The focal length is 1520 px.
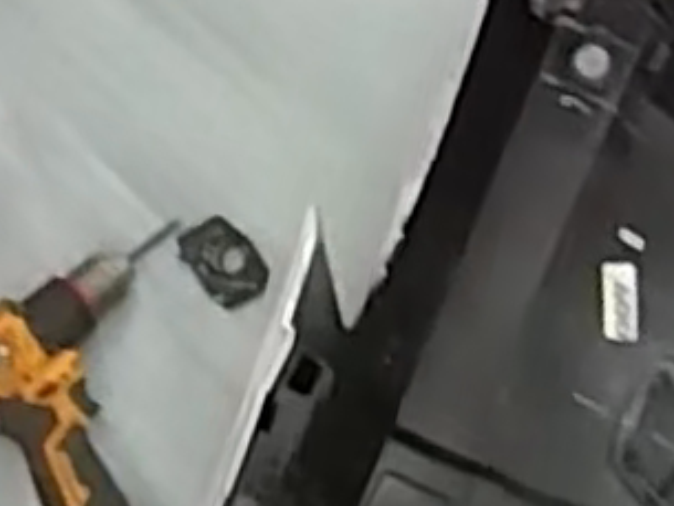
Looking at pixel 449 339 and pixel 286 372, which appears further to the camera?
pixel 449 339

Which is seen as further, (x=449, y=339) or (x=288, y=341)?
(x=449, y=339)

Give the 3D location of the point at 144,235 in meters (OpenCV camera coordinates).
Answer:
(-0.135, -0.012, 1.058)

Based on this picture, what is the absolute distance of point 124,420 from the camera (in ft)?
3.39

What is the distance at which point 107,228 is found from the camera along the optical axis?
3.469 ft

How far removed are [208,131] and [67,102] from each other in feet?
0.34

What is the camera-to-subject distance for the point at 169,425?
40.64 inches

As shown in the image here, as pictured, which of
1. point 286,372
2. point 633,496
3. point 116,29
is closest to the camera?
point 286,372

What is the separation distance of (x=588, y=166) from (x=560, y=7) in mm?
105

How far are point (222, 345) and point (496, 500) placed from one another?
0.710 feet

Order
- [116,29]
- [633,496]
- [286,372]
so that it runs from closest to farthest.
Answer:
1. [286,372]
2. [633,496]
3. [116,29]

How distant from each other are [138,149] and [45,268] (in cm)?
10.7

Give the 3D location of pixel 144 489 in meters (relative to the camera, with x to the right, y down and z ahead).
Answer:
(-0.130, 0.160, 1.022)

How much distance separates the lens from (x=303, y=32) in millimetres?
1104

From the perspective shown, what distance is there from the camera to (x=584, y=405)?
967 millimetres

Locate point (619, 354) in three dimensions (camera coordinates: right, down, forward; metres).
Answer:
(0.178, 0.064, 0.961)

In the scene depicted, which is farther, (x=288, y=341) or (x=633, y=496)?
(x=633, y=496)

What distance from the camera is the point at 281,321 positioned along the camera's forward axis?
0.86 meters

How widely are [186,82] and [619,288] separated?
0.35m

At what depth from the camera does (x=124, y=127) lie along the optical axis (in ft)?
3.53

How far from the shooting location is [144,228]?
1.06 metres

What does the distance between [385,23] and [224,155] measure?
0.15 metres

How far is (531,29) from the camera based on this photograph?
923mm
